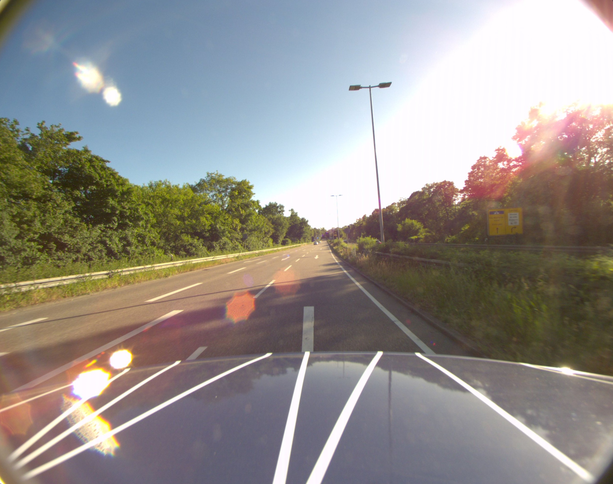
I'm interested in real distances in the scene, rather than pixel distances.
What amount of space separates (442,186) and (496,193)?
32277 mm

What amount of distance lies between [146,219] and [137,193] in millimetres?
1973

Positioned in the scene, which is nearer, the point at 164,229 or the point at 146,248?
the point at 146,248

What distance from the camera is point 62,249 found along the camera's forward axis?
12736mm

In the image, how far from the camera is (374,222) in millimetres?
72483

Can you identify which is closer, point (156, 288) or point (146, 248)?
point (156, 288)

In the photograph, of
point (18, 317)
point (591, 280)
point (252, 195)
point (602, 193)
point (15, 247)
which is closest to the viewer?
point (591, 280)

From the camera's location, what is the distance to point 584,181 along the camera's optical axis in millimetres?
20682

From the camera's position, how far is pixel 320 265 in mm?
15255

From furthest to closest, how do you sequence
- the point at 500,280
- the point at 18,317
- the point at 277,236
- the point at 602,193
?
the point at 277,236
the point at 602,193
the point at 18,317
the point at 500,280

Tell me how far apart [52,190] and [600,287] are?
66.1 ft

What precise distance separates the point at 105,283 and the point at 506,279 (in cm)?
1339

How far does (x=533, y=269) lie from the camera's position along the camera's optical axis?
4.22 m

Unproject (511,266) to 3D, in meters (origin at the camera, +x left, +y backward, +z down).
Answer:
(-4.33, -4.57, 0.47)

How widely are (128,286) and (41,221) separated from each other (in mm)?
5361

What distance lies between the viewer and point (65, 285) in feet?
25.7

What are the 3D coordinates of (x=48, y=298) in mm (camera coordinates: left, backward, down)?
(8647, -7188, 1811)

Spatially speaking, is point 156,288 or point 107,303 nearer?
point 107,303

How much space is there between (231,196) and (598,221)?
39579 mm

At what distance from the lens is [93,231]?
41.0ft

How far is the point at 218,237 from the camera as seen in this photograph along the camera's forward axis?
94.3ft

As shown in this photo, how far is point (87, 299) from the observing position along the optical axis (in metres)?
8.03

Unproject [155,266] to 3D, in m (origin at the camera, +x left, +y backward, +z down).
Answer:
(8.61, -12.22, 1.26)
